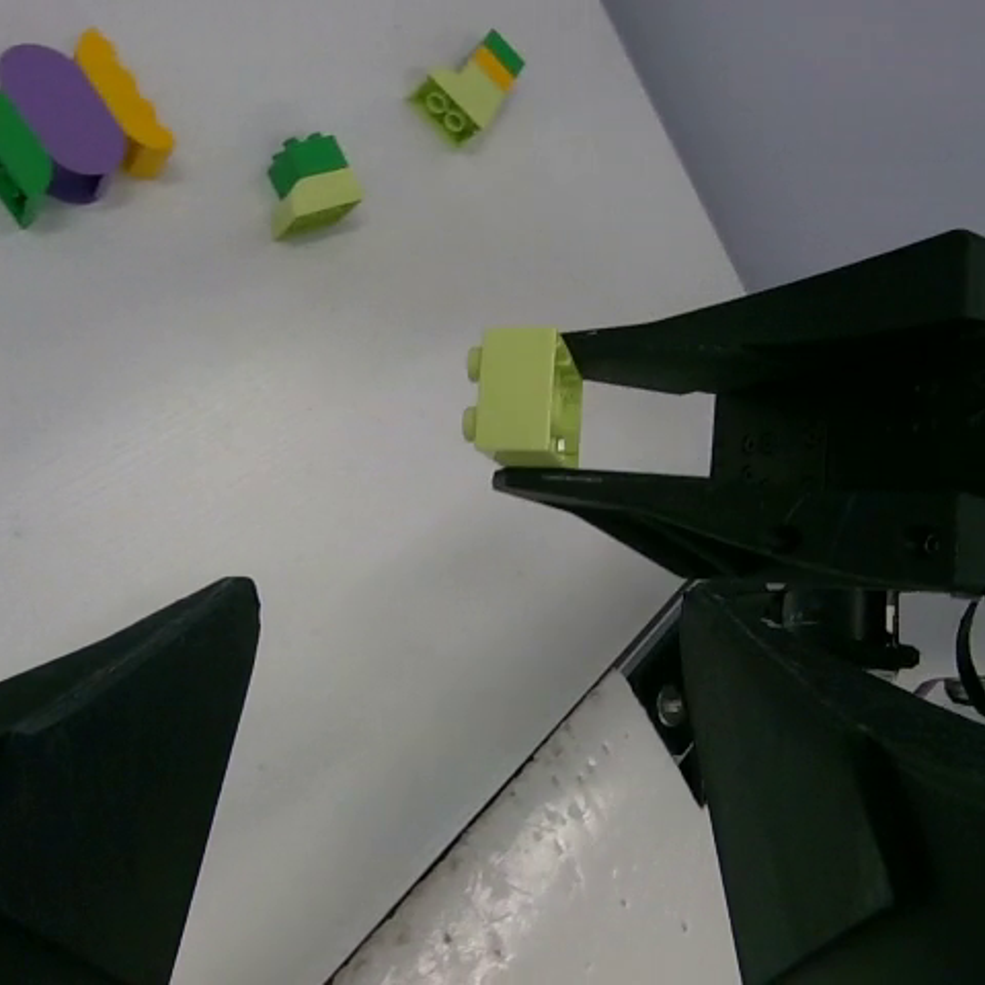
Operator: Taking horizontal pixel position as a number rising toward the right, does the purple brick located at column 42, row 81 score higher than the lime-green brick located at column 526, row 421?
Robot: no
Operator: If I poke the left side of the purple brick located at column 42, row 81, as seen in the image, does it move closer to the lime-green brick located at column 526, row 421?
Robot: yes
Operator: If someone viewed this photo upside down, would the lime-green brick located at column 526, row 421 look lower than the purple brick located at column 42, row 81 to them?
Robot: no
